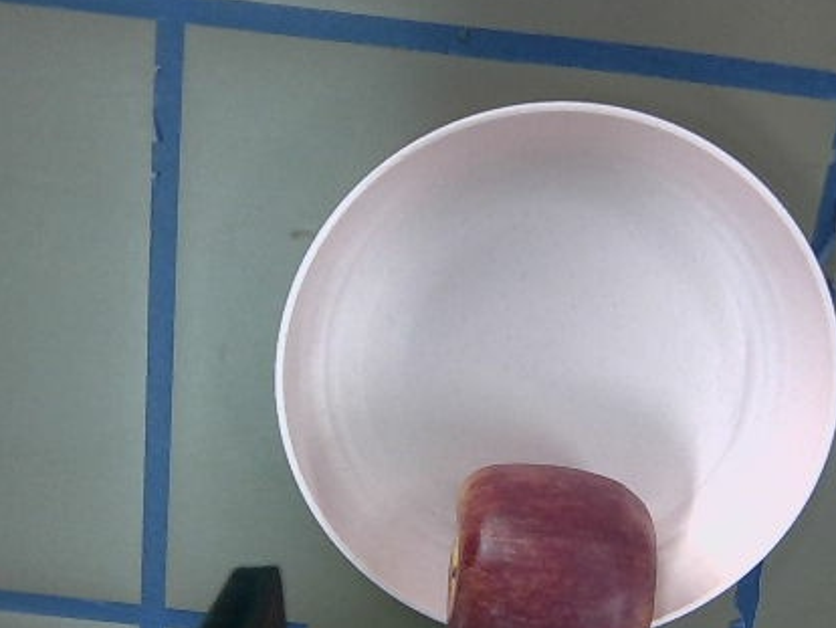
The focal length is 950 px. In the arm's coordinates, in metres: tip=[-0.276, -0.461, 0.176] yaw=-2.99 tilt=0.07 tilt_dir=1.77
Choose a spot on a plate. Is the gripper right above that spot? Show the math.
Plate: pixel (542, 279)
Spot straight below the gripper: (537, 318)
Error right in the picture ≈ 0.001 m
Error up in the picture ≈ 0.015 m
Picture right, in the arm's axes = (cos(yaw), sin(yaw)) = (cos(-2.99), sin(-2.99)) = (-0.989, -0.151)
Picture up, in the arm's axes = (-sin(yaw), cos(yaw)) = (0.151, -0.989)
Move = error right * picture right + error up * picture up = 0.001 * (-0.989, -0.151) + 0.015 * (0.151, -0.989) = (0.001, -0.015) m
Goal = tip + move = (-0.276, -0.461) + (0.001, -0.015) = (-0.275, -0.476) m
Length of the move = sqrt(0.001^2 + (-0.015)^2) = 0.015 m
Lined up (within 0.02 m)? 0.015 < 0.02, so yes
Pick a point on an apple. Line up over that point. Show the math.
Apple: pixel (552, 572)
Spot straight below the gripper: (537, 318)
Error right in the picture ≈ 0.001 m
Error up in the picture ≈ -0.064 m
Picture right, in the arm's axes = (cos(yaw), sin(yaw)) = (cos(-2.99), sin(-2.99)) = (-0.989, -0.151)
Picture up, in the arm's axes = (-sin(yaw), cos(yaw)) = (0.151, -0.989)
Move = error right * picture right + error up * picture up = 0.001 * (-0.989, -0.151) + (-0.064) * (0.151, -0.989) = (-0.011, 0.063) m
Goal = tip + move = (-0.276, -0.461) + (-0.011, 0.063) = (-0.287, -0.398) m
Length of the move = sqrt((-0.011)^2 + 0.063^2) = 0.064 m
Lined up to begin with (within 0.02 m)? 0.064 >= 0.02, so no
